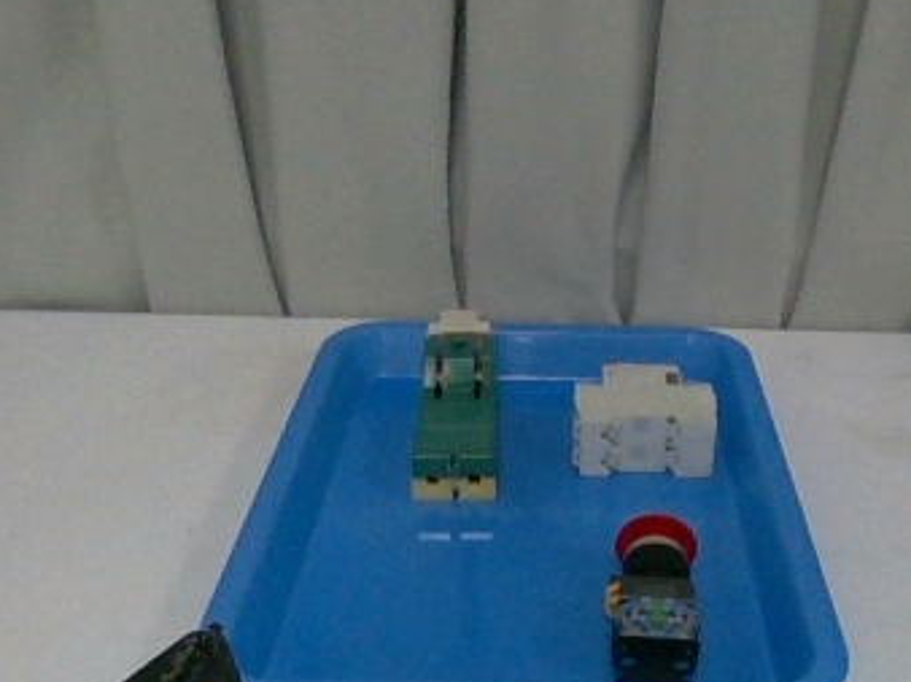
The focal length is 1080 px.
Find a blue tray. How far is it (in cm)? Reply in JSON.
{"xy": [370, 599], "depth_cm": 50.9}
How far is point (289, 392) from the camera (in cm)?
68.2
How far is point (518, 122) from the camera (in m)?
0.662
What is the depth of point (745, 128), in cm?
66.1
